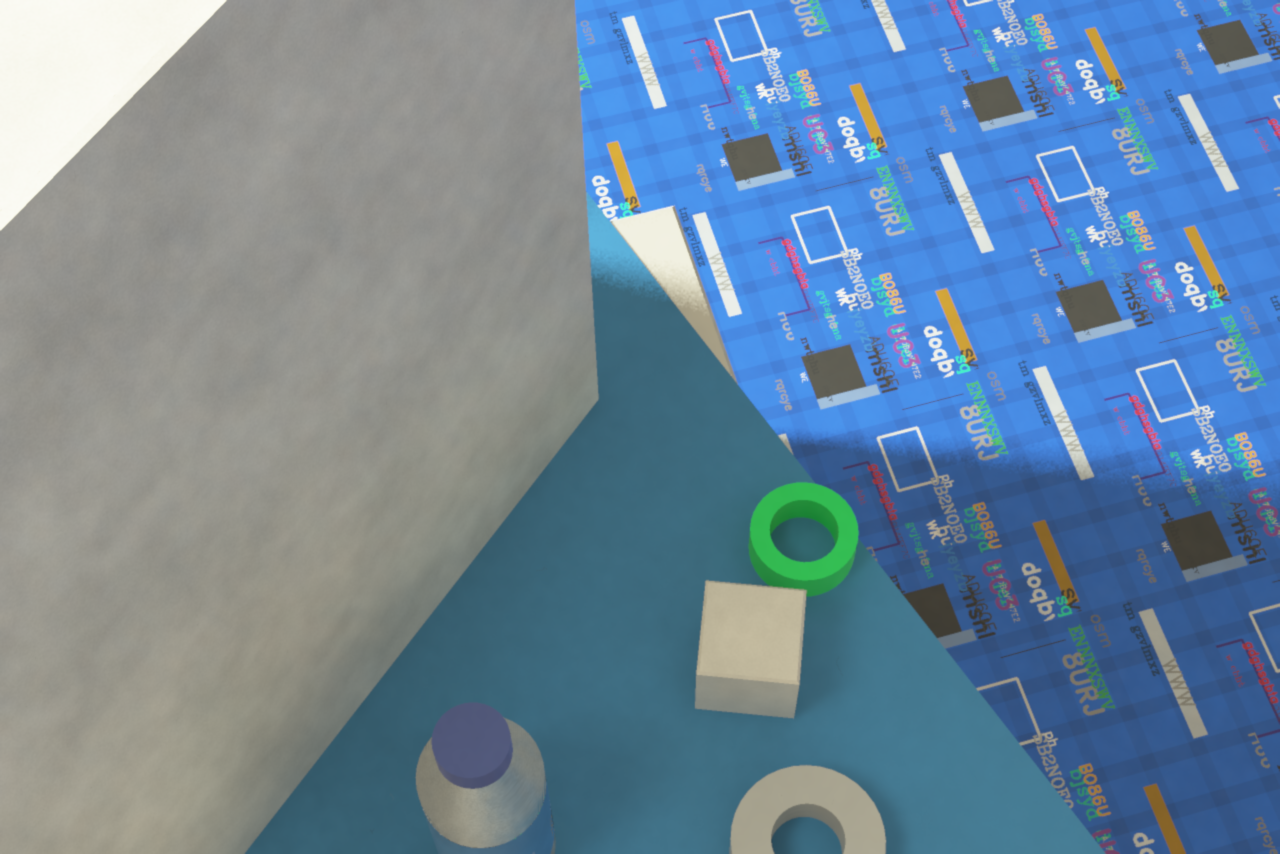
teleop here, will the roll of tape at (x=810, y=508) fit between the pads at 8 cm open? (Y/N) Y
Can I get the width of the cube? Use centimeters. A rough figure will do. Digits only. 4
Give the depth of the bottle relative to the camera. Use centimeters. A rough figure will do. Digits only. 76
